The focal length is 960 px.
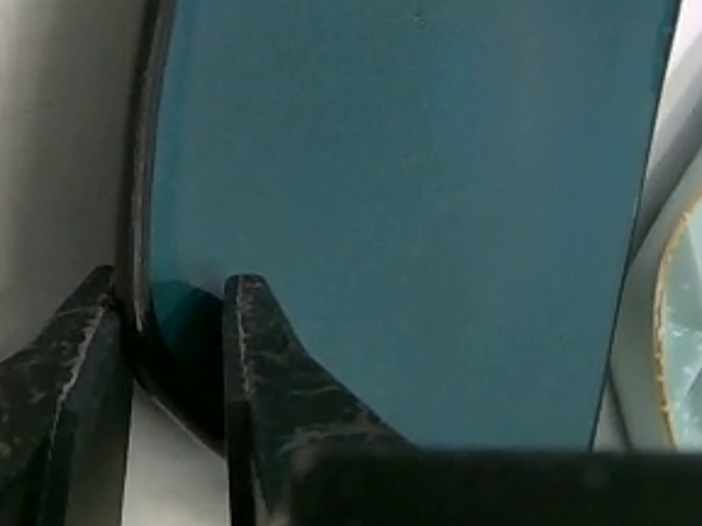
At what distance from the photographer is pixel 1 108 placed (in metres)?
0.14

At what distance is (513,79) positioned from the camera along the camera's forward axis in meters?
0.23

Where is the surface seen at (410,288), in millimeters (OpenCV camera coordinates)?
(12, 5, 202)

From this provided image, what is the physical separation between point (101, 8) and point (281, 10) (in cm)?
3.1

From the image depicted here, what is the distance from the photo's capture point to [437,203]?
0.21m

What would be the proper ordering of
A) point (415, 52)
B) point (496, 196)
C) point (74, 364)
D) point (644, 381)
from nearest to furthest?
point (74, 364)
point (415, 52)
point (496, 196)
point (644, 381)

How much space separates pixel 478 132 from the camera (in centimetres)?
22.2

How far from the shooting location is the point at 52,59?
144 millimetres

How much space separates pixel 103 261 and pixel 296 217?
3.5 centimetres

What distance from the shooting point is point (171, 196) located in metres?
0.14

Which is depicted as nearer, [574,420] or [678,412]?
[574,420]

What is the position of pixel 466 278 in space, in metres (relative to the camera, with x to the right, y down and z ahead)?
(0.025, 0.003, 0.222)

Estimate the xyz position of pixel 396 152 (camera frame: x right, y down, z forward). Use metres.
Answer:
(0.009, -0.022, 0.195)

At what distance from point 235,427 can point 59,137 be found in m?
0.08

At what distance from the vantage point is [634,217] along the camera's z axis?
30.8 centimetres

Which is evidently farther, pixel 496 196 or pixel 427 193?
pixel 496 196

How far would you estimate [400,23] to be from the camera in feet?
0.64

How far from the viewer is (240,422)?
9.1 cm

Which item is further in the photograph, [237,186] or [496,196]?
[496,196]

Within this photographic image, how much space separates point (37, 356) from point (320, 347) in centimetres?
8.1

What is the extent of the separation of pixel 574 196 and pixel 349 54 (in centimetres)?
10.8

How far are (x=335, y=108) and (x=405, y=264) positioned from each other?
1.54 inches

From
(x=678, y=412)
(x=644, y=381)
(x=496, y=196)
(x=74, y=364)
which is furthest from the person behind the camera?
(x=678, y=412)
